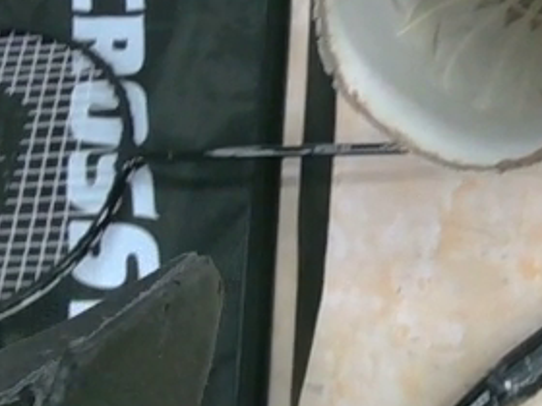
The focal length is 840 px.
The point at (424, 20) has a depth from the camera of 0.198 m.
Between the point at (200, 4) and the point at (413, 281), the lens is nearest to the point at (413, 281).
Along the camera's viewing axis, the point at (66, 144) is 0.522 m out.
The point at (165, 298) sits 0.130 m from the camera.
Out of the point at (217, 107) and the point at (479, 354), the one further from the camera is the point at (217, 107).
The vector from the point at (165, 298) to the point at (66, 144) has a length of 0.408 m.
